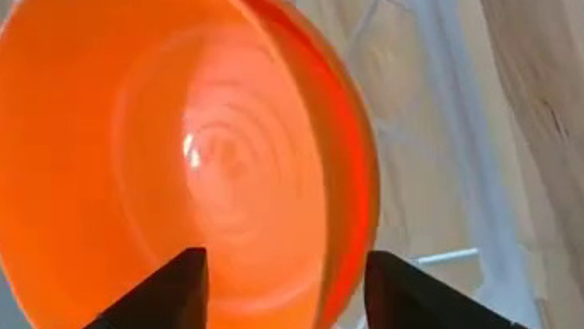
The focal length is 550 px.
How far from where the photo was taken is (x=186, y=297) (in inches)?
3.12

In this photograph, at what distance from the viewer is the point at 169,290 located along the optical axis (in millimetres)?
81

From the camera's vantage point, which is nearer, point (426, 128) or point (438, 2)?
point (438, 2)

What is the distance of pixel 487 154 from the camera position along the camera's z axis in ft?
0.540

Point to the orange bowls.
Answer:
(166, 188)

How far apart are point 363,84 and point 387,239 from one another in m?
0.094

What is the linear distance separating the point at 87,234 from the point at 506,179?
229 millimetres

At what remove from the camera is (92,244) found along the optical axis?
17.5cm

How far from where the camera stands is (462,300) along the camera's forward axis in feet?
0.277

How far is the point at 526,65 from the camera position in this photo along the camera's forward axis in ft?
0.971

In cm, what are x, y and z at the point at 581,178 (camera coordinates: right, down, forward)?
(15.0, 0.7, 30.0)

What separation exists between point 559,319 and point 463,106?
212 mm

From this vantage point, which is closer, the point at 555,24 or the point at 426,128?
the point at 555,24

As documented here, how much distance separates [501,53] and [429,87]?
0.129 ft

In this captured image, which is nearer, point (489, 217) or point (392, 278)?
point (392, 278)

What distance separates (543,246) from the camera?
1.025 feet

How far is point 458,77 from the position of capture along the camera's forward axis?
0.530 ft

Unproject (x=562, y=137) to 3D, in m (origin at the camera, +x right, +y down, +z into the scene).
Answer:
(0.140, -0.014, 0.298)
